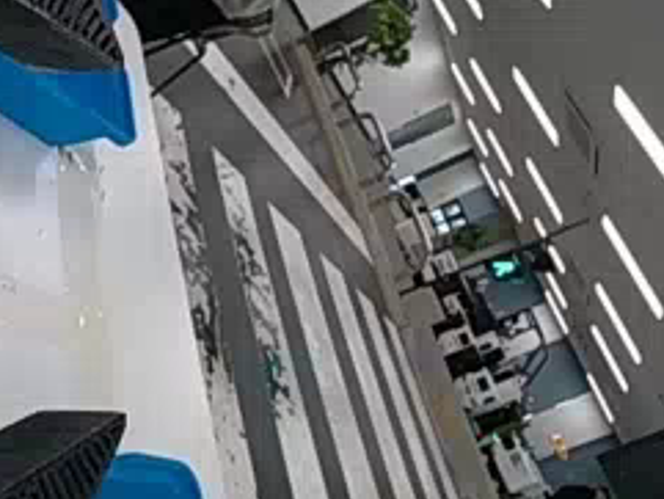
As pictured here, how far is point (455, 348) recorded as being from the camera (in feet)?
30.663

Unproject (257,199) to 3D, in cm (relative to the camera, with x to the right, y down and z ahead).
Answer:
(-48.0, -32.3, 389.0)

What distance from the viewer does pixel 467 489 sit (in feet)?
21.830

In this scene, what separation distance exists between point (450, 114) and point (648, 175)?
3.457 m

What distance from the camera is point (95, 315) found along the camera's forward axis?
54.2 cm

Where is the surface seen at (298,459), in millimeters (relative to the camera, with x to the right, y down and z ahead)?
(-151, 968, 2785)

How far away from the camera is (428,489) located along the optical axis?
16.141ft

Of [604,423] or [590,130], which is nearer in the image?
[590,130]

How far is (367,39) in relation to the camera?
7796 millimetres

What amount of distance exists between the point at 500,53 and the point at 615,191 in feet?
7.321

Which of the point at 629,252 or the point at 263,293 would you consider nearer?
the point at 263,293

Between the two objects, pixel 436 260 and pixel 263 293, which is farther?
pixel 436 260

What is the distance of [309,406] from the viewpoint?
3.184m

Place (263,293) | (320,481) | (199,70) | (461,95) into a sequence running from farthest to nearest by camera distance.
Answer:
(461,95) > (199,70) > (263,293) > (320,481)

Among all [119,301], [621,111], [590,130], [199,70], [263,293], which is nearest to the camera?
[119,301]

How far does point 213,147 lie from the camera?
3521mm

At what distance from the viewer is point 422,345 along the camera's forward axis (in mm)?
7535

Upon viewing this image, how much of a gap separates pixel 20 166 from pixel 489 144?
7.657 metres

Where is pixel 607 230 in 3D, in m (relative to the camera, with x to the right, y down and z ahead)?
(2.967, -0.209, 6.365)

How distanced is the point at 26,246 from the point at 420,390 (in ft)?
21.538

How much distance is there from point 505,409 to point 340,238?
522.4 centimetres

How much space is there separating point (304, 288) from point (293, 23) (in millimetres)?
5133

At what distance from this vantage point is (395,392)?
526.3 centimetres
